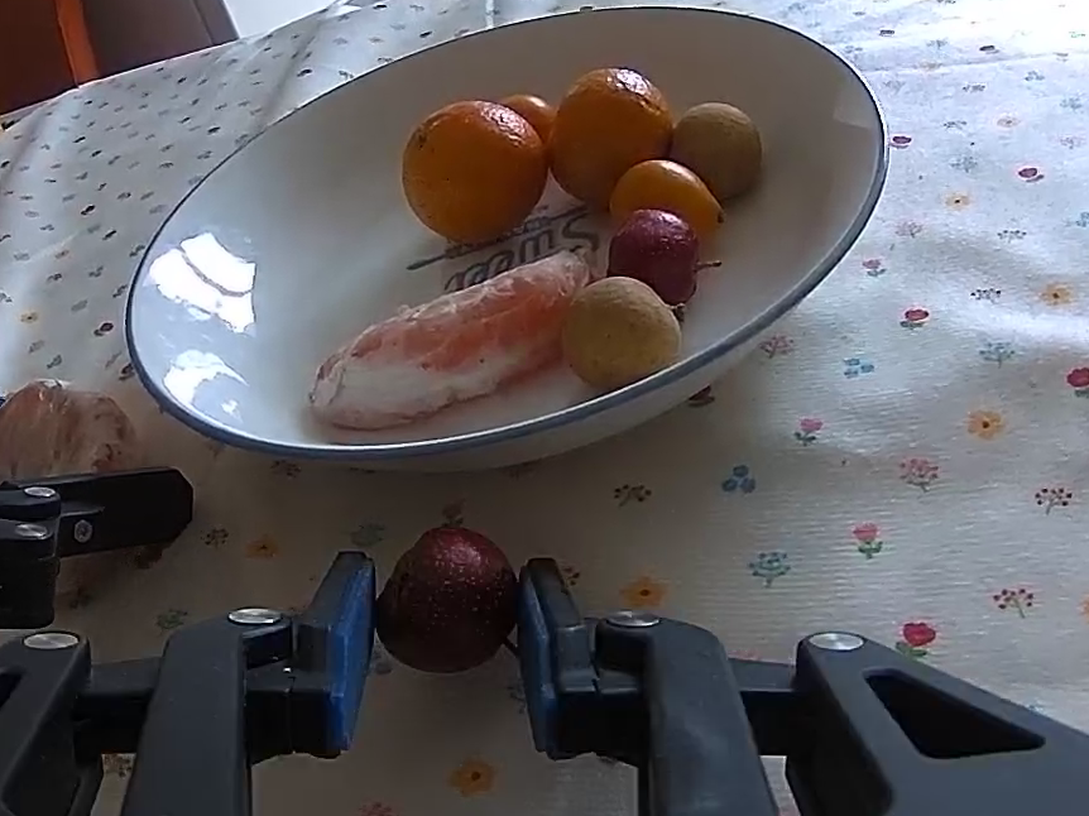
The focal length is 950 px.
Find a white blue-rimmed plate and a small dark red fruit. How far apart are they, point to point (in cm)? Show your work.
White blue-rimmed plate: pixel (236, 301), depth ≈ 27.0 cm
Small dark red fruit: pixel (445, 598), depth ≈ 12.9 cm
Difference across the image ≈ 7.9 cm
Depth difference = 27.0 - 12.9 = 14.1 cm
Total distance = sqrt(difference across the image^2 + depth difference^2) = sqrt(7.9^2 + 14.1^2) = 16.2 cm
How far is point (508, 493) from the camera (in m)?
0.21
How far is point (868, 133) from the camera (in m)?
0.20
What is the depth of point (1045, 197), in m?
0.22
